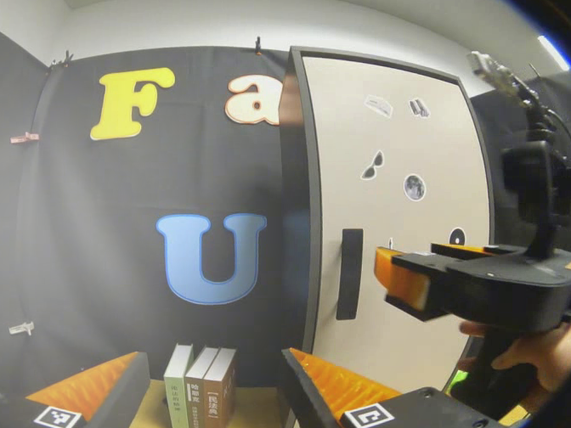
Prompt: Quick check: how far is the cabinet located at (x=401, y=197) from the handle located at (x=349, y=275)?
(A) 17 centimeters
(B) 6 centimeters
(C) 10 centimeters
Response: A

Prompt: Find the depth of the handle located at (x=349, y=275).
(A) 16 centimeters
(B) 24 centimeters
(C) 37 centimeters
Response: C

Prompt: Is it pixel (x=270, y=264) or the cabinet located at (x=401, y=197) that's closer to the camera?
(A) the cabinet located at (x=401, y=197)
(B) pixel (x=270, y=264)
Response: A

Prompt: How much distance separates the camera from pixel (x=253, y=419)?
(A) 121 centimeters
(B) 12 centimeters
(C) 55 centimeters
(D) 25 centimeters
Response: C

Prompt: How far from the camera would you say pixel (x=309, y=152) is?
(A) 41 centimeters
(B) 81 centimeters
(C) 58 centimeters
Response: A

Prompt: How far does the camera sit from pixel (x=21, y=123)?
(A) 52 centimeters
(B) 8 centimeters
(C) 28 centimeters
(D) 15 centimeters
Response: A

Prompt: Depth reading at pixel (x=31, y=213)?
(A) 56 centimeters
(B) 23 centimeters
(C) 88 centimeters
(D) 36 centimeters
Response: A

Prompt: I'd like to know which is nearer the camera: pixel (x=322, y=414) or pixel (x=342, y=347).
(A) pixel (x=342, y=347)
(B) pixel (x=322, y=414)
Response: B

